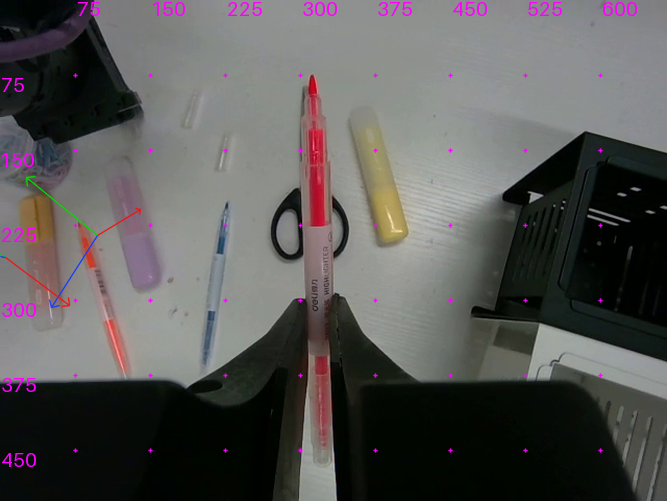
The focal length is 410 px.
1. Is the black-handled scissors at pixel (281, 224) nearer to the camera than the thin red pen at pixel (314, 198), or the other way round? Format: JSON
{"answer": "thin red pen"}
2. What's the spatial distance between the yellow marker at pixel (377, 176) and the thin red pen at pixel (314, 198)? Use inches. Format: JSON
{"answer_in": 8.8}
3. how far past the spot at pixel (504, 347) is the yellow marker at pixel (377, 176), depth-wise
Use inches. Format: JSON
{"answer_in": 2.8}
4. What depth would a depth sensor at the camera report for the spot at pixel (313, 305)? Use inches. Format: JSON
{"answer_in": 5.2}
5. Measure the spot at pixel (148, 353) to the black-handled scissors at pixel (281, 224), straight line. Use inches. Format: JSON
{"answer_in": 6.2}
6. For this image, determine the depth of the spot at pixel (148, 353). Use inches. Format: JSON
{"answer_in": 13.7}
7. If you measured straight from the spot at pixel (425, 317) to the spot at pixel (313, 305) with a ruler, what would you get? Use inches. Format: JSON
{"answer_in": 8.9}
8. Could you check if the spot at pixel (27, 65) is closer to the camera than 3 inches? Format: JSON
{"answer": false}
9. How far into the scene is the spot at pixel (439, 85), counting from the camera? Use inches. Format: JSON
{"answer_in": 14.3}
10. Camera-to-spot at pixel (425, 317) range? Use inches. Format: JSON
{"answer_in": 13.4}
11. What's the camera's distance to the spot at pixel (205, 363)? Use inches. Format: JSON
{"answer_in": 13.6}
